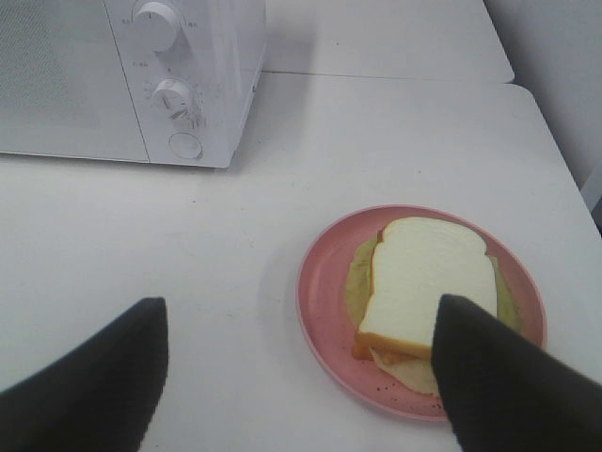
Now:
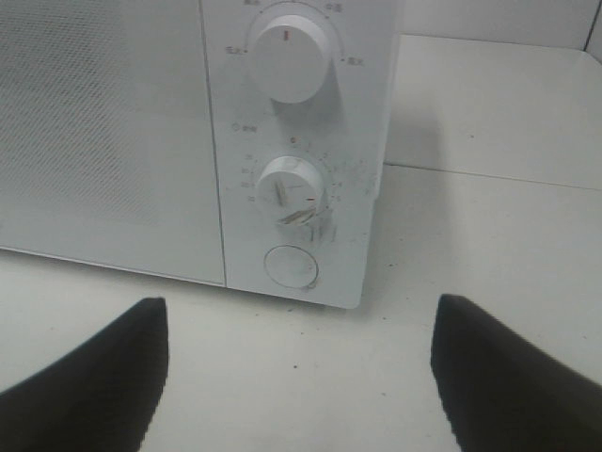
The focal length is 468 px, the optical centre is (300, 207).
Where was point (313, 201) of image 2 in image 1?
[185, 104]
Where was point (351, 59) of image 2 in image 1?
[190, 24]
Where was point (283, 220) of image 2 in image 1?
[171, 117]
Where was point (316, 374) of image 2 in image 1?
[206, 204]
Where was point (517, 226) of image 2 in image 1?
[349, 110]
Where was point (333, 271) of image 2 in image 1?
[210, 146]
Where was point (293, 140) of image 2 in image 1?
[169, 70]
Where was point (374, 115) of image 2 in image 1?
[210, 53]
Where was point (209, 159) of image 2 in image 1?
[123, 84]
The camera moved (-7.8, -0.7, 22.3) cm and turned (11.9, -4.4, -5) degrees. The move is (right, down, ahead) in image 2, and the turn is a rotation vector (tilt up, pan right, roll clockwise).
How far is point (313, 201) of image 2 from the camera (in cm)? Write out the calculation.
Match in image 1: (185, 104)
Lens distortion: small
Corrected for the turn = (185, 104) rotated by (-11.9, 4.4, 5) degrees = (230, 196)
Disparity in x = 230 - 313 = -83 px
Pixels from centre = 230 - 300 = -70 px
Depth = (focal length * move right - pixels from centre * move ahead) / disparity = (468 * (-7.8) - (-70) * 22.3) / (-83) = (-3650.4 - (-1561)) / (-83) = -2089.4 / (-83) = 25.2 cm
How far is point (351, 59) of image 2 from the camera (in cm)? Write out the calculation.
Match in image 1: (190, 24)
Lens distortion: small
Corrected for the turn = (190, 24) rotated by (-11.9, 4.4, 5) degrees = (244, 124)
Disparity in x = 244 - 351 = -107 px
Pixels from centre = 244 - 300 = -56 px
Depth = (focal length * move right - pixels from centre * move ahead) / disparity = (468 * (-7.8) - (-56) * 22.3) / (-107) = (-3650.4 - (-1248.8)) / (-107) = -2401.6 / (-107) = 22.4 cm
